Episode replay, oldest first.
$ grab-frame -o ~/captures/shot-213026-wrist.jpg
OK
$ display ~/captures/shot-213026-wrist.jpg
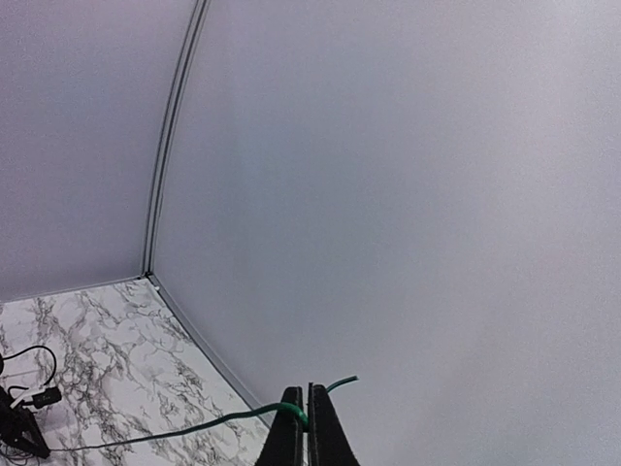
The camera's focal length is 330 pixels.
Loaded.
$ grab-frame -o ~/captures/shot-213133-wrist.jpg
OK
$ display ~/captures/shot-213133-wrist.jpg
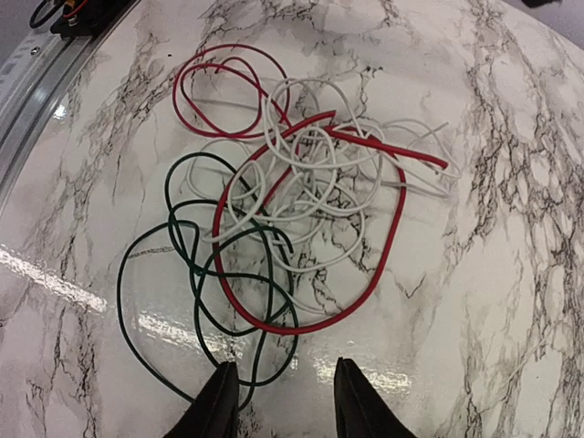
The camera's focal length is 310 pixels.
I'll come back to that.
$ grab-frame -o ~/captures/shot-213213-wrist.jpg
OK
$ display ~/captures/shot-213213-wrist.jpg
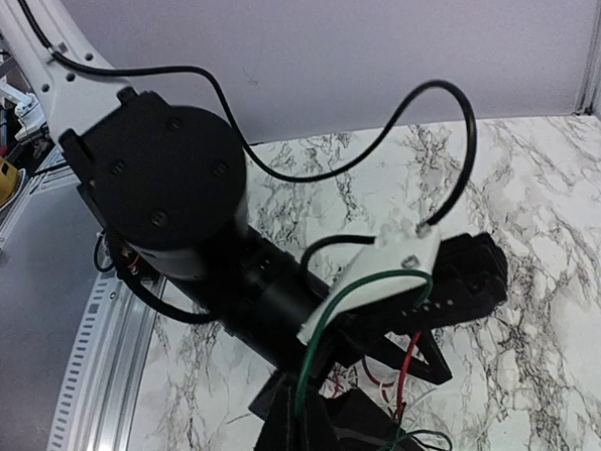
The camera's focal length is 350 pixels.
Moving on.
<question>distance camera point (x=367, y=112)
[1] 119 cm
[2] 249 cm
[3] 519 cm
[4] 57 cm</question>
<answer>[4]</answer>
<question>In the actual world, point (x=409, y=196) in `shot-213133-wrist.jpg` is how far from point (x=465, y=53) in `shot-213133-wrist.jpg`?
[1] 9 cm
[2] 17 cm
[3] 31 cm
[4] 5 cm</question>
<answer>[2]</answer>
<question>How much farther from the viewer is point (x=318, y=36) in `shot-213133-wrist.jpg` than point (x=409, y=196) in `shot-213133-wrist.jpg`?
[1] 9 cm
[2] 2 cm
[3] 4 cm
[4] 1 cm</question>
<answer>[3]</answer>
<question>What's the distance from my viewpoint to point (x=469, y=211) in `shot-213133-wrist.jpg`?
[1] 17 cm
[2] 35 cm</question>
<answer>[1]</answer>
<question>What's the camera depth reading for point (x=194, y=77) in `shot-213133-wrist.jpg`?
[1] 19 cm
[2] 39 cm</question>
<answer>[1]</answer>
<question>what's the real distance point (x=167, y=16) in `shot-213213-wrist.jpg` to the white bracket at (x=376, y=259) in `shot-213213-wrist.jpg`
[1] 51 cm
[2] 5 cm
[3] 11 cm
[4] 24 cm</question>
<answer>[1]</answer>
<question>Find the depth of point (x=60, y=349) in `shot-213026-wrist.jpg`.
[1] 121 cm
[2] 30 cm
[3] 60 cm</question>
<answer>[3]</answer>
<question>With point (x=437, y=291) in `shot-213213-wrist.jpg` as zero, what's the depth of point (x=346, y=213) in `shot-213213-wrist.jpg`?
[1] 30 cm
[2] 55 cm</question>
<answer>[1]</answer>
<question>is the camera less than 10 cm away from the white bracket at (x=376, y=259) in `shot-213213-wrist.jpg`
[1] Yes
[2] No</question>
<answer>[2]</answer>
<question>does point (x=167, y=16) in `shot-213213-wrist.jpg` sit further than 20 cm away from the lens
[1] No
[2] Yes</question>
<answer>[2]</answer>
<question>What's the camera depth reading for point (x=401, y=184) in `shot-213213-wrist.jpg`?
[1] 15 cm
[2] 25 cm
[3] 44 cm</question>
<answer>[3]</answer>
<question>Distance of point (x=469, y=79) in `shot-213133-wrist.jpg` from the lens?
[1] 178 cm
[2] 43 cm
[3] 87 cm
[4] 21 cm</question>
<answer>[4]</answer>
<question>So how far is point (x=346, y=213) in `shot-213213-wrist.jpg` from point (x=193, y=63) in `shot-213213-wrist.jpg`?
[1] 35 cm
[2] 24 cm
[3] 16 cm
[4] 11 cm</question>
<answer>[1]</answer>
